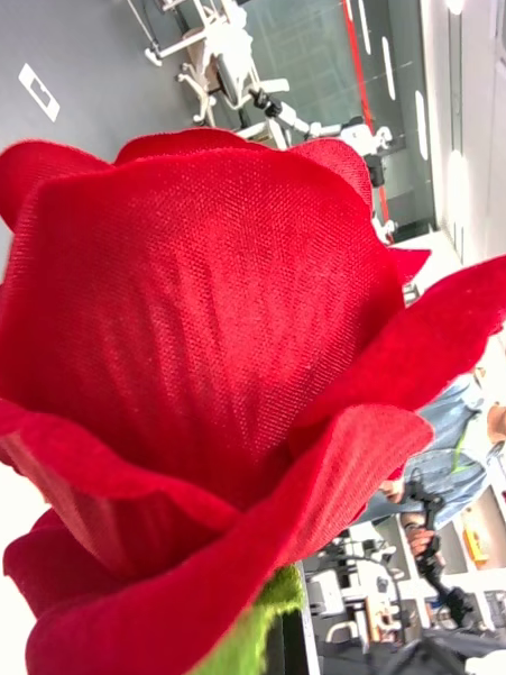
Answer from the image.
The point at [444, 180] vs the point at [218, 110]: is the first one nearer the camera? -> No.
Can you tell how far the point at [236, 23] is from the camera? Roughly is fine. -> 4.2 meters.
What's the distance from my viewpoint to the point at [485, 129]? Roughly is fine. -> 4.6 meters.
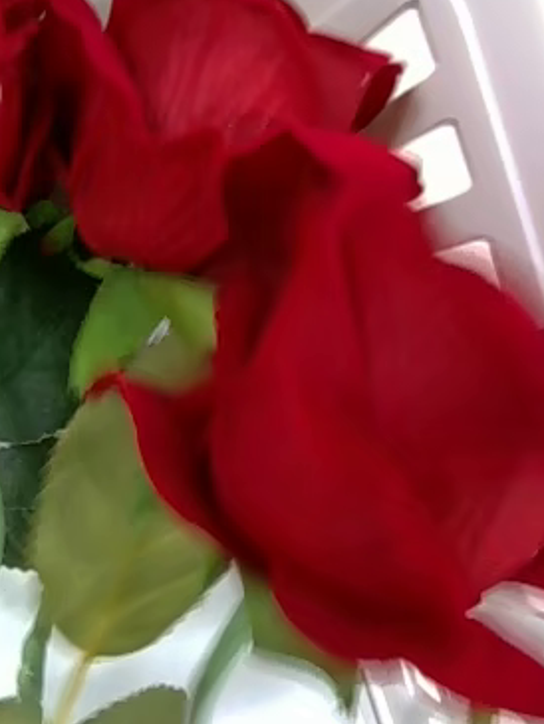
The point at [358, 538] vs the point at [18, 609]: is the first one nearer the camera? -> Yes.
Can you tell how far the point at [404, 326] is from the camera? Roughly is fine. -> 0.1 meters.
What's the distance from my viewpoint to the point at [358, 598]? Roughly is fine. -> 0.1 meters.
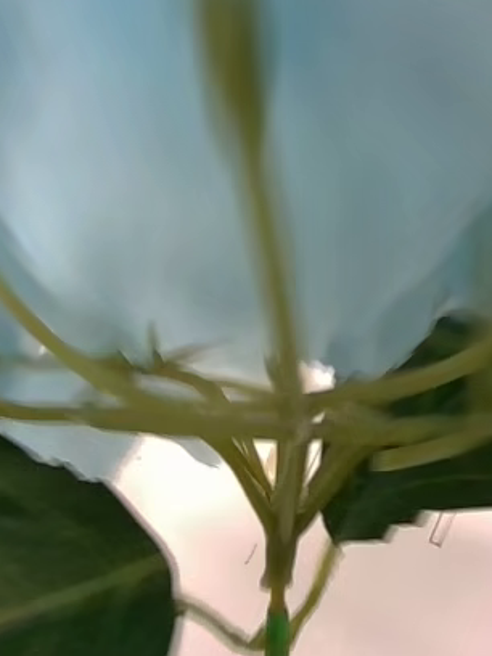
Can you tell how far the point at [470, 635] is from the camera? Roughly is fine. -> 0.2 meters.
What's the distance from my viewpoint to the point at [401, 650]? Roughly is fine. -> 0.2 meters.
